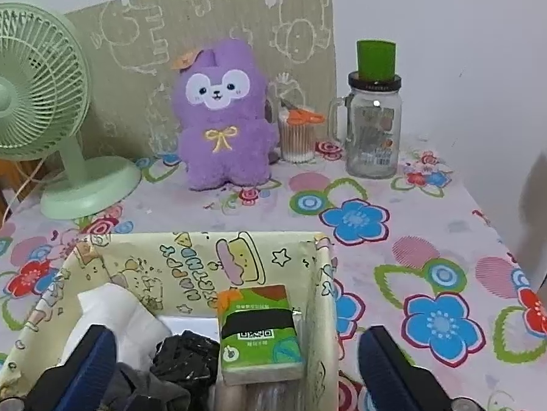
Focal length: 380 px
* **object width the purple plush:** 12.3cm
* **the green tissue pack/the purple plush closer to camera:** the green tissue pack
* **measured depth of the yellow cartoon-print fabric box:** 28.0cm
